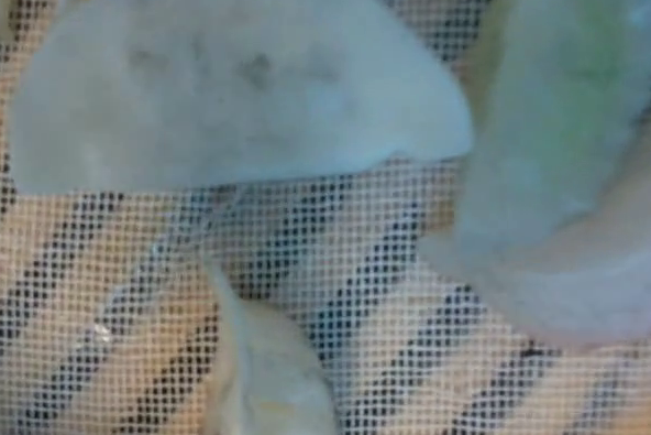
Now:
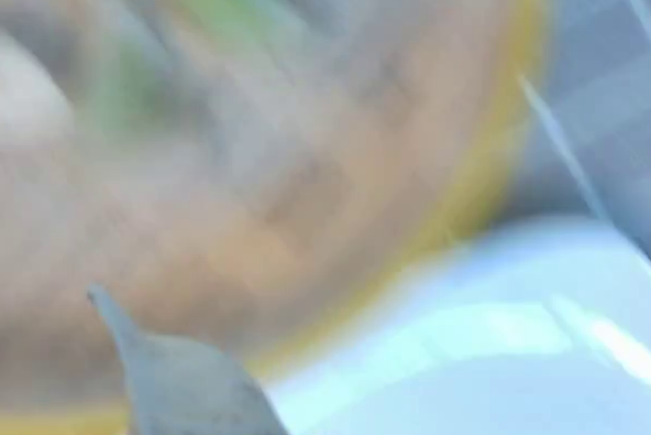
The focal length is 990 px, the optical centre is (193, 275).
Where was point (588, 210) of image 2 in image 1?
out of view
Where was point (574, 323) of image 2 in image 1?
out of view
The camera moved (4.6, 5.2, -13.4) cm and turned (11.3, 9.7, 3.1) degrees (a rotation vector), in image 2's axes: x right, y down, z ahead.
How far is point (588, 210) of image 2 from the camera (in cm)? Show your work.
Match in image 1: out of view, so can't triangulate
Estimated depth ≈ 33.1 cm
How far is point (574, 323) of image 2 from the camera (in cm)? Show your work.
Match in image 1: out of view, so can't triangulate
Estimated depth ≈ 32.4 cm
